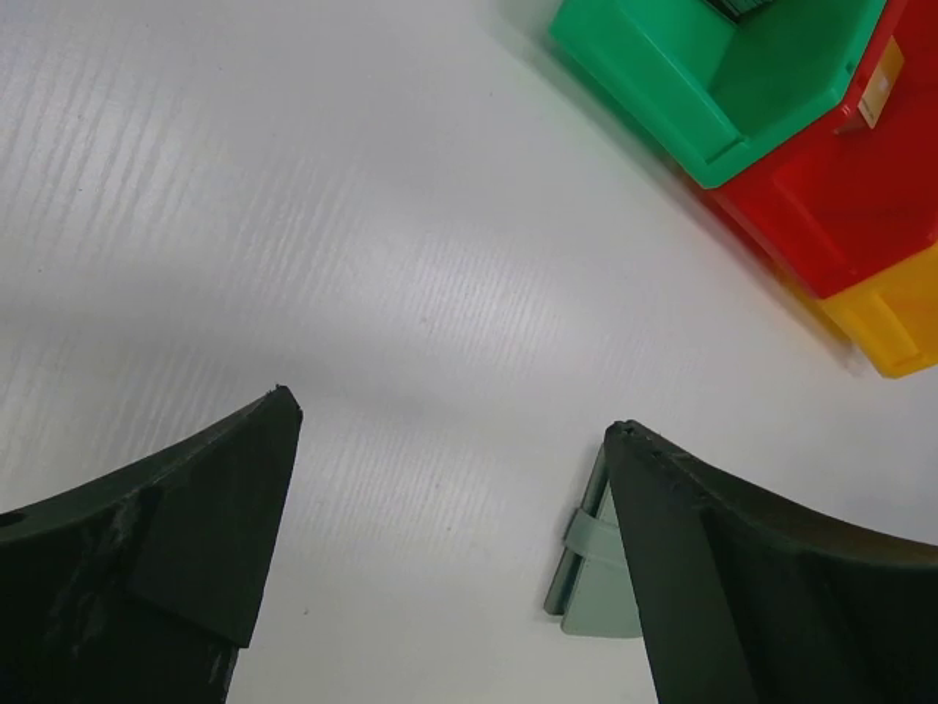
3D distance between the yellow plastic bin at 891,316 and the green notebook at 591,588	26.5 centimeters.
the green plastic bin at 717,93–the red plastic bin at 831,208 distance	11.9 centimeters.
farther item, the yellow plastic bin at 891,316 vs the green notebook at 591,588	The yellow plastic bin.
